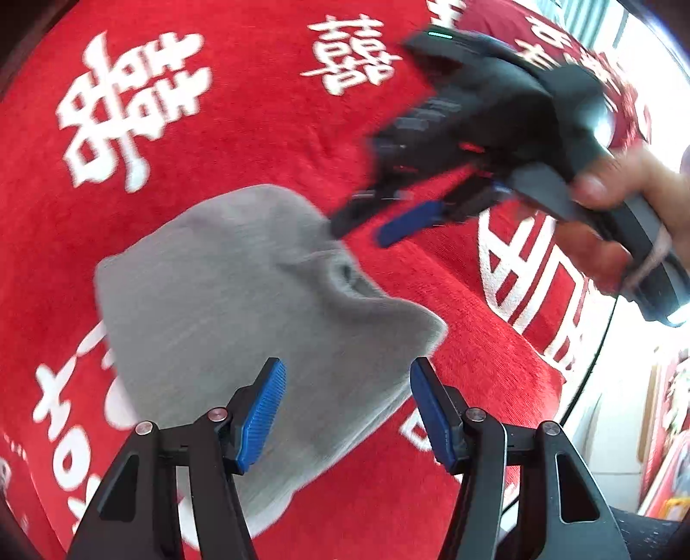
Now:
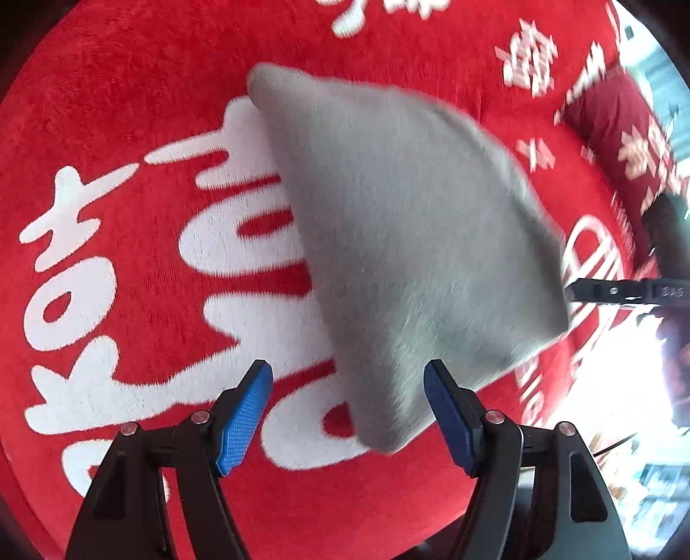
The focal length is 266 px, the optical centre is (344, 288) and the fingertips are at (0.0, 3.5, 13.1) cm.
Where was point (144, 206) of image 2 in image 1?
[87, 386]
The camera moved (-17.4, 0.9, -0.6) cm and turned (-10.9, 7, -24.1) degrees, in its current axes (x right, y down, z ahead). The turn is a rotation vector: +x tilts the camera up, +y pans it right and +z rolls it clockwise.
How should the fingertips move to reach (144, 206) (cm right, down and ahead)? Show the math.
Same point in image 1: (87, 386)
Lens distortion: too large to triangulate
Depth: about 15.1 cm
Right of the camera: about -15.0 cm
Down from the camera: about -6.2 cm
Offset = (right, down, depth) - fingertips = (-15.0, -6.2, 15.1) - (0.0, 3.5, 13.1) = (-15.0, -9.7, 2.0) cm
Between the fingers? no
